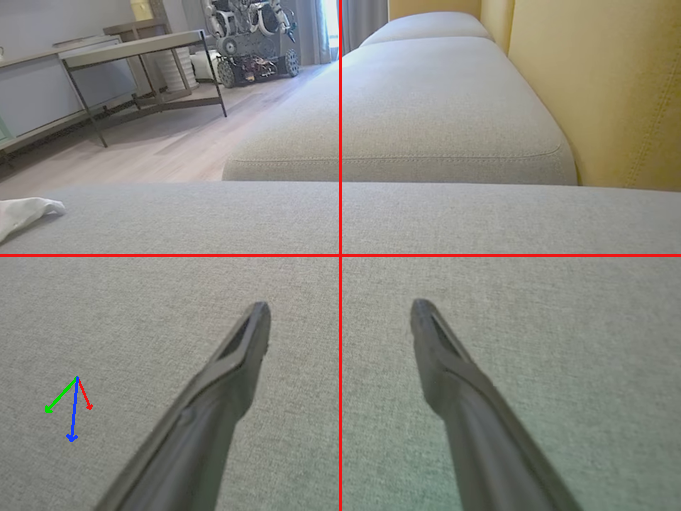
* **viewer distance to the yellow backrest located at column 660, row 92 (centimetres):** 37.8
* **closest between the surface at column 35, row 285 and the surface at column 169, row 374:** surface at column 169, row 374
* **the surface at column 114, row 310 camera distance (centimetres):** 22.4
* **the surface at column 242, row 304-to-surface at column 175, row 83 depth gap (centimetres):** 277.1
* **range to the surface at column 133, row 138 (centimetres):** 211.3
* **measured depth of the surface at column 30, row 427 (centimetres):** 16.2
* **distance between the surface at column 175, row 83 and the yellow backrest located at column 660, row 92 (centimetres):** 336.7
